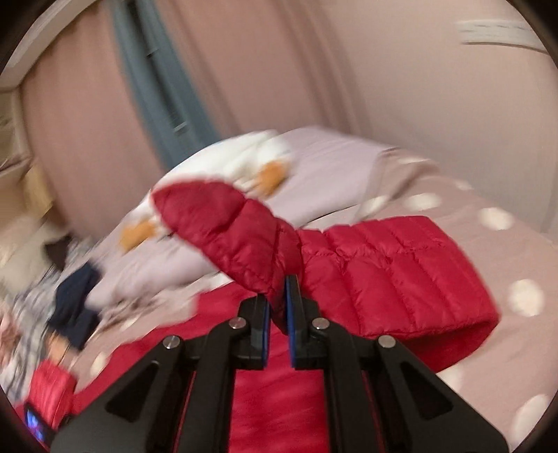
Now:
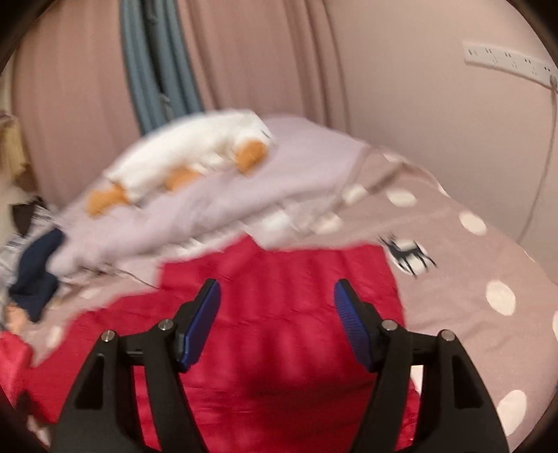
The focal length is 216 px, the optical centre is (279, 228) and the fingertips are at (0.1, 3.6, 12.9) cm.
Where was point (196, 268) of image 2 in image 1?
[227, 296]
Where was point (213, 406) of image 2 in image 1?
[254, 414]
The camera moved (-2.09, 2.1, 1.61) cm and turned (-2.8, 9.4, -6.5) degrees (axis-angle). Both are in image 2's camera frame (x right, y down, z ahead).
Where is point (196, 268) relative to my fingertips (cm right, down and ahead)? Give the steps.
Same point in image 1: (227, 296)
Lens distortion: too large to triangulate
Depth ~ 33.5 cm
Right of the camera ~ -13.9 cm
Down from the camera ~ 6.6 cm
Offset = (right, down, depth) - fingertips = (-13.9, 6.6, 33.5) - (0.1, 3.6, 12.9) = (-14.0, 3.0, 20.6) cm
If I closed now, would that point be between the fingertips? no
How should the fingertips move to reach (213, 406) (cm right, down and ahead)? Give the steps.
Same point in image 1: (254, 414)
Lens distortion: too large to triangulate
Depth ~ 16.1 cm
Right of the camera ~ -7.0 cm
Down from the camera ~ 18.8 cm
Offset = (right, down, depth) - fingertips = (-7.0, 18.8, 16.1) - (0.1, 3.6, 12.9) = (-7.1, 15.2, 3.2) cm
If I closed now, would that point be between the fingertips? no
